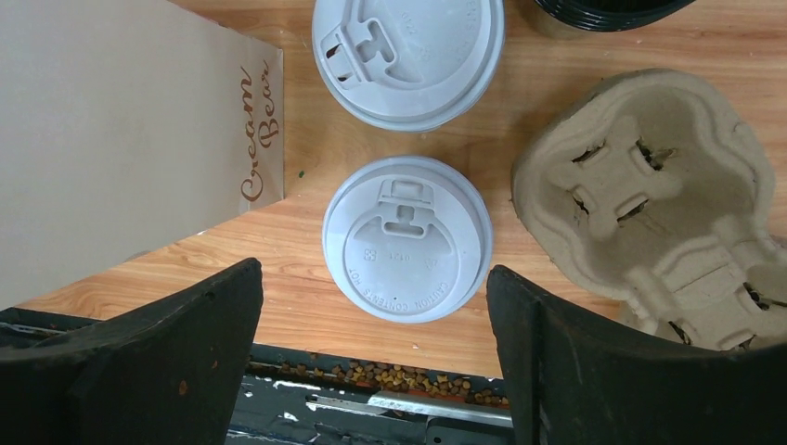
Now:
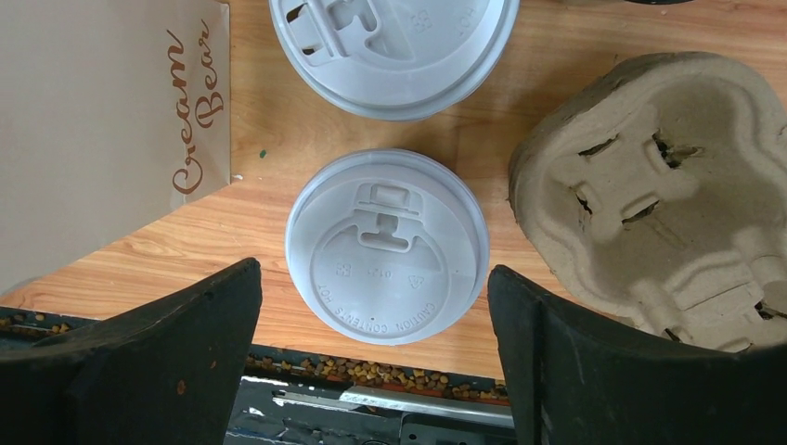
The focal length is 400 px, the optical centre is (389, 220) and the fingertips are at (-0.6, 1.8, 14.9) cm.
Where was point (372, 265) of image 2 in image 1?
[394, 250]
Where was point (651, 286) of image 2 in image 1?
[643, 273]
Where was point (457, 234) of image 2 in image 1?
[463, 219]
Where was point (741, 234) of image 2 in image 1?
[719, 222]
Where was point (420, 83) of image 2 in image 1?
[429, 99]
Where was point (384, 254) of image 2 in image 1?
[403, 240]
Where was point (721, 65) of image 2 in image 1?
[675, 76]
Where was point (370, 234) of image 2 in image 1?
[392, 223]
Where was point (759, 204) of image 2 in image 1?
[731, 194]
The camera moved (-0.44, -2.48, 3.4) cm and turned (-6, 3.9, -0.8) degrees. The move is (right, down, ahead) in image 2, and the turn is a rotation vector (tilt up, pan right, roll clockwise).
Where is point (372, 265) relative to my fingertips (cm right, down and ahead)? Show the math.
Same point in image 1: (394, 250)
Lens distortion: small
Without the rotation = (394, 250) rotated by (6, -3.9, 0.8) degrees = (367, 208)
Parallax in y = 208 - 265 = -57 px
Pixels from centre = 208 - 220 = -12 px
Depth = (focal length * move down - pixels from centre * move ahead) / parallax = (400 * (-2.48) - (-12) * 3.4) / (-57) = (-992 - (-40.8)) / (-57) = -951.2 / (-57) = 16.7 cm
Right of the camera = (x - centre x) * depth / focal length = (372 - 389) * 16.7 / 400 = -0.7 cm
Down from the camera = (y - centre y) * depth / focal length = (265 - 220) * 16.7 / 400 = 1.9 cm
Offset = (right, down, depth) - fingertips = (-0.7, 1.9, 16.7) - (-0.6, 1.8, 14.9) = (-0.1, 0.1, 1.8) cm
Between the fingers? maybe
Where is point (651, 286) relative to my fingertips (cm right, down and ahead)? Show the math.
Same point in image 1: (643, 273)
Lens distortion: small
Without the rotation = (643, 273) rotated by (6, -3.9, 0.8) degrees = (604, 233)
Parallax in y = 233 - 286 = -53 px
Pixels from centre = 233 - 220 = 13 px
Depth = (focal length * move down - pixels from centre * move ahead) / parallax = (400 * (-2.48) - 13 * 3.4) / (-53) = (-992 - 44.2) / (-53) = -1036.2 / (-53) = 19.6 cm
Right of the camera: about 13.0 cm
Down from the camera: about 3.3 cm
Offset = (right, down, depth) - fingertips = (13.0, 3.3, 19.6) - (-0.6, 1.8, 14.9) = (13.6, 1.5, 4.7) cm
Between the fingers? no
